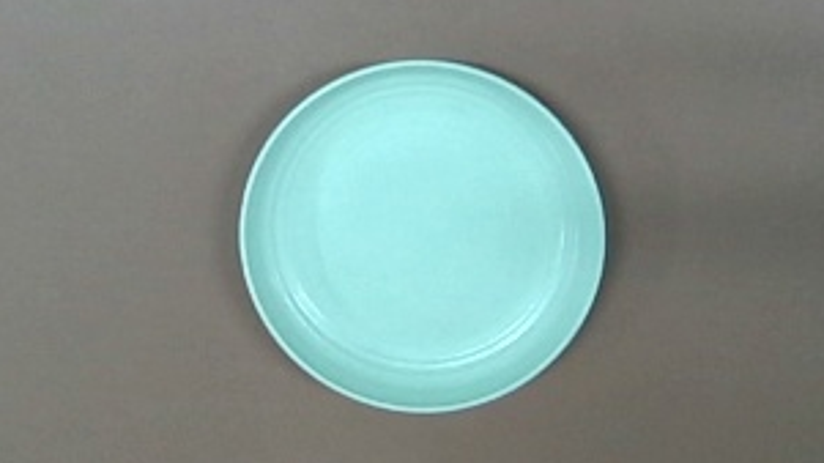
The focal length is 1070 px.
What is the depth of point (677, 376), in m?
0.613
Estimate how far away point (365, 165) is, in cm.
59.8
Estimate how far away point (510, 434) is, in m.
0.625
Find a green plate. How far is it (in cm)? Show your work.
Location: (422, 239)
Opposite edges: (239, 236), (606, 236)
Size in pixels = 606 − 239 = 367 px
Real size ≈ 20.1 cm
Depth = focal length × real size ÷ size in pixels = 1070 × 20.1 ÷ 367 = 58.6 cm
